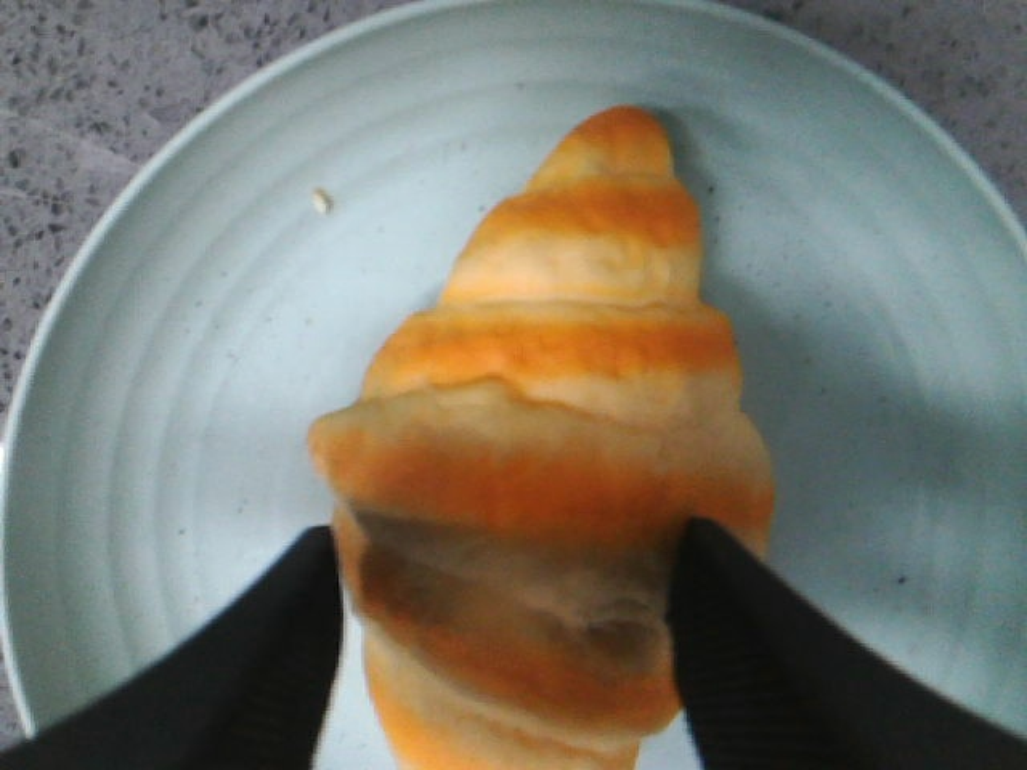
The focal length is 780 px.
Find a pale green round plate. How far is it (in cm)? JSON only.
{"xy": [222, 312], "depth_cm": 15.6}
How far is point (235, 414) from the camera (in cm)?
16.1
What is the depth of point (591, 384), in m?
0.124
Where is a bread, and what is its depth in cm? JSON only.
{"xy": [539, 429], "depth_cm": 12.0}
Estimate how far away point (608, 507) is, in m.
0.120
